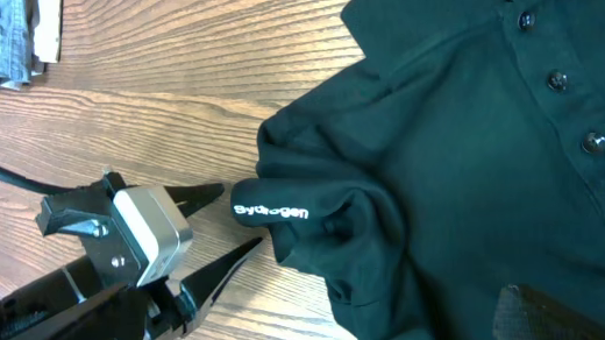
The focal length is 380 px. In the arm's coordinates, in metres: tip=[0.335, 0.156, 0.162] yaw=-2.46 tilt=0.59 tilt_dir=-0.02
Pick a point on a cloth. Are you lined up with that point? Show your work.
Cloth: pixel (477, 169)
Going straight down, the gripper lands at: (440, 204)
Error right in the image ≈ 0.022 m
Error up in the image ≈ 0.024 m
Image right, in the arm's axes = (cos(yaw), sin(yaw)) = (cos(-2.46), sin(-2.46)) = (-0.777, -0.630)
Image up, in the arm's axes = (-sin(yaw), cos(yaw)) = (0.630, -0.777)
Move = error right × image right + error up × image up = 0.022 × (-0.777, -0.630) + 0.024 × (0.630, -0.777) = (-0.002, -0.033) m
New position = tip + move = (0.335, 0.156) + (-0.002, -0.033) = (0.333, 0.123) m
Distance to move = √((-0.002)² + (-0.033)²) = 0.033 m
Lined up (within 0.02 m)? 0.033 ≥ 0.02, so no
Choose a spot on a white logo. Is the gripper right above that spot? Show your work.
White logo: pixel (291, 212)
Going straight down, the gripper lands at: (440, 204)
Error right in the image ≈ -0.089 m
Error up in the image ≈ -0.006 m
Image right, in the arm's axes = (cos(yaw), sin(yaw)) = (cos(-2.46), sin(-2.46)) = (-0.777, -0.630)
Image up, in the arm's axes = (-sin(yaw), cos(yaw)) = (0.630, -0.777)
Move = error right × image right + error up × image up = -0.089 × (-0.777, -0.630) + (-0.006) × (0.630, -0.777) = (0.065, 0.061) m
New position = tip + move = (0.335, 0.156) + (0.065, 0.061) = (0.400, 0.217) m
Distance to move = √(0.065² + 0.061²) = 0.089 m
Lined up (within 0.02 m)? 0.089 ≥ 0.02, so no
